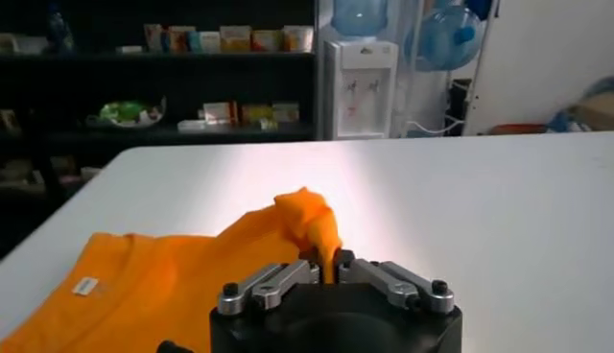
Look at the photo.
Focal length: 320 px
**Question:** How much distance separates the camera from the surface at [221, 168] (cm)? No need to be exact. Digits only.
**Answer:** 52

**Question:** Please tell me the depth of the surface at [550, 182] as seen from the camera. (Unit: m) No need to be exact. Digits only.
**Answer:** 0.47

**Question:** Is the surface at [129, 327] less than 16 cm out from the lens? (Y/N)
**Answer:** N

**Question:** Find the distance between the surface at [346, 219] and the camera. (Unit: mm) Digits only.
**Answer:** 395

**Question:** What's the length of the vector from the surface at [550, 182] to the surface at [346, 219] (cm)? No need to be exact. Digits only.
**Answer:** 33

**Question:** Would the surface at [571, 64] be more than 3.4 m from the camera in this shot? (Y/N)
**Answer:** N

